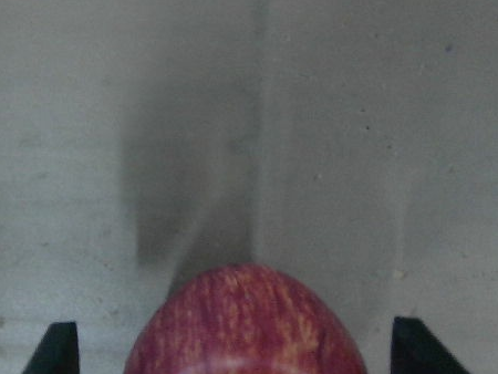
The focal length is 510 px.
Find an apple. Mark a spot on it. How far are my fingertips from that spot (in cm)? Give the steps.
Where the fingertips would meet: pixel (231, 333), depth ≈ 16.0 cm
Apple: pixel (244, 341), depth ≈ 10.3 cm
Ahead = object depth − fingertip depth = 10.3 − 16.0 = -5.7 cm
Right of the fingertips ≈ -0.2 cm
Down from the fingertips ≈ -1.9 cm
Straight-line distance = √(ahead² + right² + down²) = √((-5.7)² + (-0.2)² + (-1.9)²) = 6.0 cm
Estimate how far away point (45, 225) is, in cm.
16.0
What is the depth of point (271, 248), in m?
0.160
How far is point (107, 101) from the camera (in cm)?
15.7
